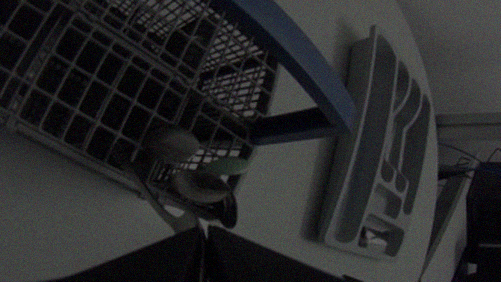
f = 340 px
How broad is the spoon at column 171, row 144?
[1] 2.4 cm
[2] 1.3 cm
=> [1]
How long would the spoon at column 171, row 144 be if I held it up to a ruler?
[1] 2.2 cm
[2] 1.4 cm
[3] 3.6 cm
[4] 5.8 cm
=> [3]
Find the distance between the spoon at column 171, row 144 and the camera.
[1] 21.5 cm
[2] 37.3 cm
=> [1]
